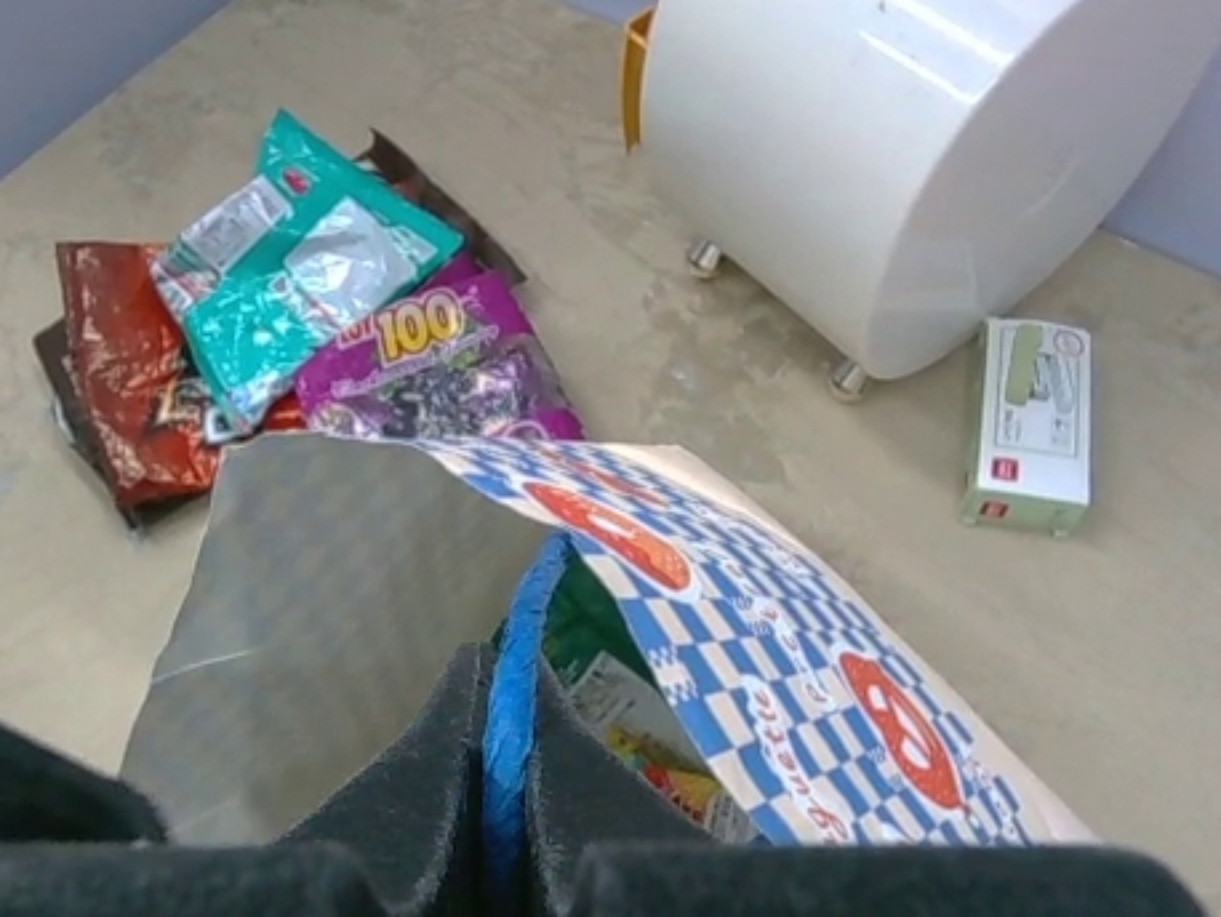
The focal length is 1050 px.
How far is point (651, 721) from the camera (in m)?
0.498
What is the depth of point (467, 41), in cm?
80.2
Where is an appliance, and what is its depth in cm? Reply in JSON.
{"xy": [915, 83], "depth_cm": 41.6}
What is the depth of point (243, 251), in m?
0.608
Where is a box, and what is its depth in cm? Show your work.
Pixel: (1035, 419)
Edges: (975, 419), (1092, 432)
Apparent span = sqrt((1092 - 975)^2 + (432 - 419)^2) = 118 px
Actual span ≈ 5.8 cm
Distance = focal length * actual span / apparent span = 1050 * 5.8 / 118 = 51.6 cm
